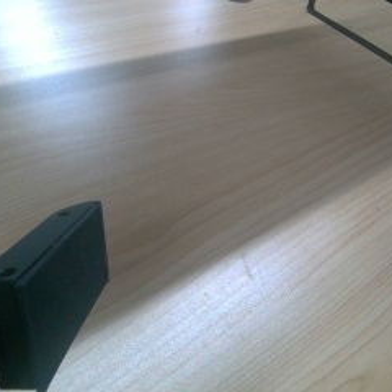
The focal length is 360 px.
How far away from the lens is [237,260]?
0.196m

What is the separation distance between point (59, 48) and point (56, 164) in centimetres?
15.6

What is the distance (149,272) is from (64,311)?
10.9 centimetres

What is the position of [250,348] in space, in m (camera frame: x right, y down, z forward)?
(0.026, 0.072, 0.166)

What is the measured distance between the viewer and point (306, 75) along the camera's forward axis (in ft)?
1.122

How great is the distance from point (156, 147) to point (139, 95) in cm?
6.5

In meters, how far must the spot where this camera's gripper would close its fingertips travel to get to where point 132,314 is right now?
0.090

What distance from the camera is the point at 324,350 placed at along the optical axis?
0.168 m

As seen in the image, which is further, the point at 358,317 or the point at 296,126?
the point at 296,126

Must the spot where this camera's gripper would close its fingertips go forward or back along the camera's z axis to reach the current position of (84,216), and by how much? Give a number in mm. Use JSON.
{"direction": "back", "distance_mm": 23}

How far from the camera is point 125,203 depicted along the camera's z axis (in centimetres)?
21.5

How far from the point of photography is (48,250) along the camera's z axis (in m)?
0.075

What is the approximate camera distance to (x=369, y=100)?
32.5 cm

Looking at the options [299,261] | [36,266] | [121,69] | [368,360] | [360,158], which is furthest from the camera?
[121,69]

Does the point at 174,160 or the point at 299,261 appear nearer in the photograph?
the point at 299,261

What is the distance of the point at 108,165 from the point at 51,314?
6.67 inches

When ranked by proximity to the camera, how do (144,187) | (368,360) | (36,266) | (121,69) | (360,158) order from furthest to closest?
(121,69)
(360,158)
(144,187)
(368,360)
(36,266)

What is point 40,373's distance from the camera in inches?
2.69

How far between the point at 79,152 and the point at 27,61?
0.129 m

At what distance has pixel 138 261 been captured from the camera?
190 millimetres

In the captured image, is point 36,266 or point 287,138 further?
point 287,138

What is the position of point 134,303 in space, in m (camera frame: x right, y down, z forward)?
(-0.029, 0.052, 0.175)

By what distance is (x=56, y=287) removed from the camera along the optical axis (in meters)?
0.075

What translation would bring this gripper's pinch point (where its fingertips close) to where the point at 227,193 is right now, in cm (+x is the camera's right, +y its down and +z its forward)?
(0.2, -0.9, 11.6)

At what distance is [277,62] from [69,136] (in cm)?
21.8

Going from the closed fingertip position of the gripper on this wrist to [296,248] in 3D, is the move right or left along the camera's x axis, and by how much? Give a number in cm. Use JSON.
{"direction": "right", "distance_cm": 4.1}

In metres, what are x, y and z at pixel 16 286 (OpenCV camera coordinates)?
(-0.031, 0.016, 0.064)
